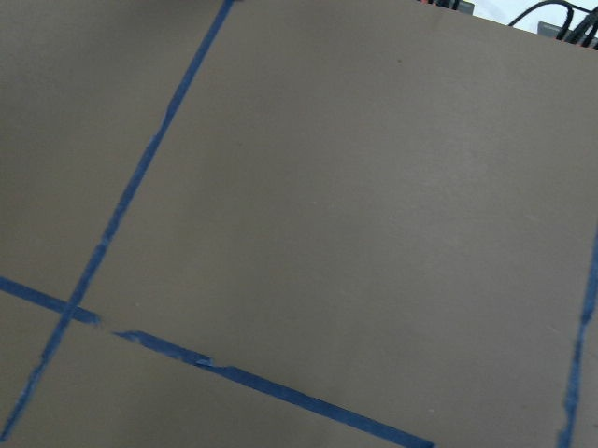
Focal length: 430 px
Question: Give me the depth of the spot at pixel (x=206, y=321).
Answer: 0.347 meters.

Question: Could you check if the spot at pixel (x=440, y=111) is closer to the camera than 0.7 meters? (Y/N)
Answer: Y.

Question: Estimate the distance from the camera to the spot at pixel (x=550, y=113).
Answer: 0.406 meters.

Question: Depth of the spot at pixel (x=180, y=14) from the viewer?
Answer: 0.439 meters.

Question: please estimate depth for the spot at pixel (x=507, y=245)
Answer: 0.367 meters.

Question: Compute the depth of the spot at pixel (x=211, y=142) in camera coordinates.
Answer: 0.397 meters.

Question: I want to know how far the spot at pixel (x=51, y=16) is from the camera.
Answer: 0.440 meters.

